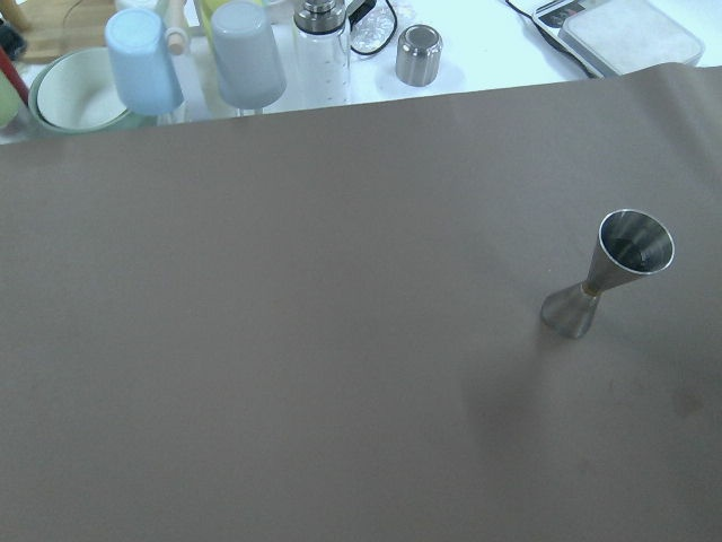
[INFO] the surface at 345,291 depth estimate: 441 millimeters
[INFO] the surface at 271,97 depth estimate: 561 millimeters
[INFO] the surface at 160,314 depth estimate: 428 millimeters
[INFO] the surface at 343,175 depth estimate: 497 millimeters
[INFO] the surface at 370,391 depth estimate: 402 millimeters
